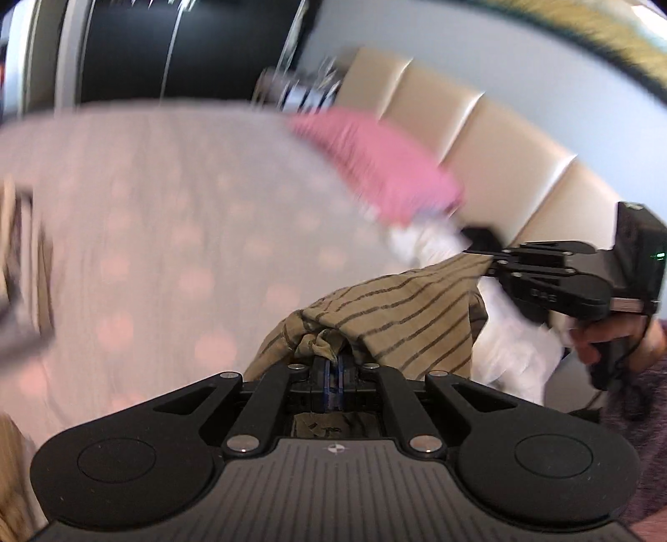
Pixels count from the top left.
Tell me the distance from the viewpoint to the point at (x=270, y=80). (Unit: m) about 1.80 m
Can you tell if the point at (x=146, y=331) is closer to the camera than the point at (x=352, y=69)? Return a boolean. true
How far does the point at (x=112, y=64) lie from the point of view of this shot in m? about 1.28 m
When you look at this picture and think about how far things are from the camera, which would you say is nearer, the point at (x=520, y=196) or the point at (x=80, y=212)? the point at (x=80, y=212)
